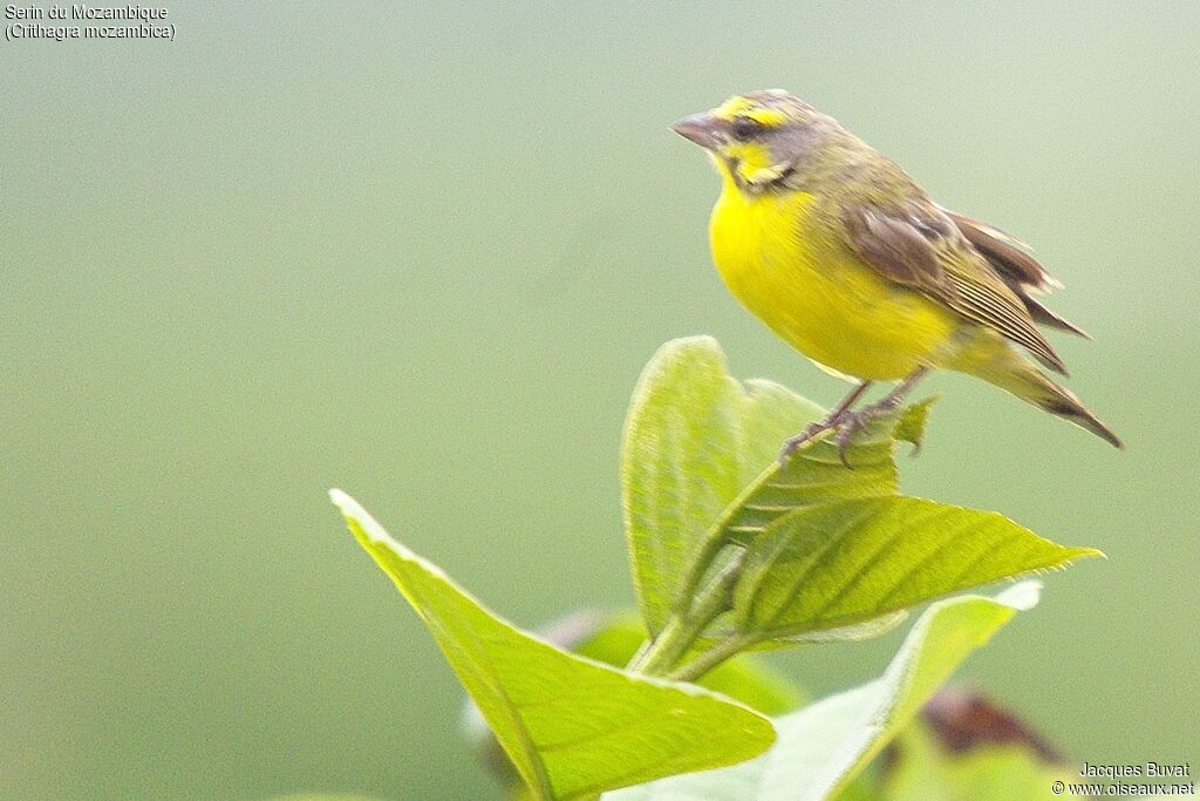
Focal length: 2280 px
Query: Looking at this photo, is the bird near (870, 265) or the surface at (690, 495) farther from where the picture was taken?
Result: The bird near (870, 265).
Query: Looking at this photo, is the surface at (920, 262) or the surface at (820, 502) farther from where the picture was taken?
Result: The surface at (920, 262).
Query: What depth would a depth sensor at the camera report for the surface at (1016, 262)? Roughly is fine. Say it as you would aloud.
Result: Forty-five centimetres.
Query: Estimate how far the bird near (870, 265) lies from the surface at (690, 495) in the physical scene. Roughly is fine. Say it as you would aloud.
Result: Fourteen centimetres.
